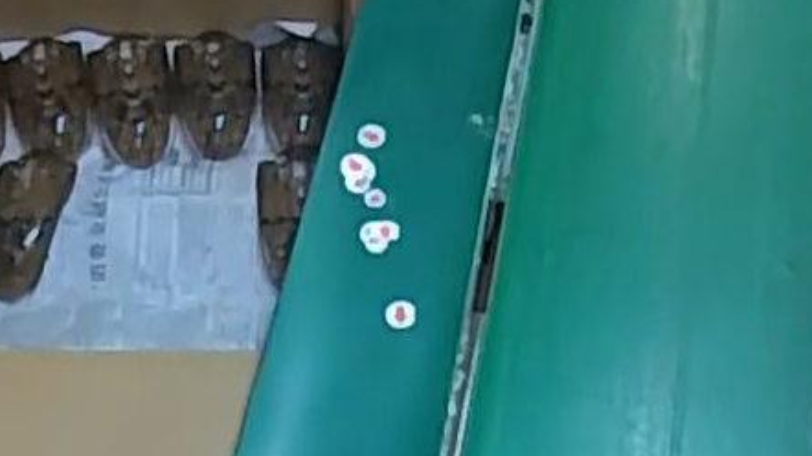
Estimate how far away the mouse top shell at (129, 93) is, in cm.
88.9
